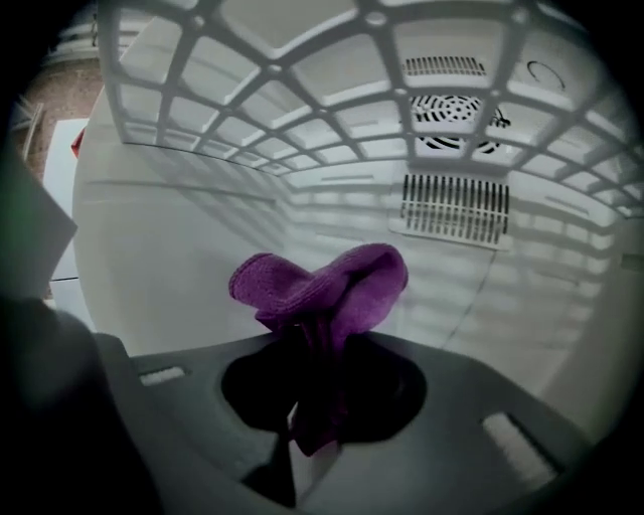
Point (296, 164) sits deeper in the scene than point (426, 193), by 3 centimetres.
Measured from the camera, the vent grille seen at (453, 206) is 9 centimetres away.
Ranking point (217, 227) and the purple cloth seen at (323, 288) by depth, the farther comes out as point (217, 227).
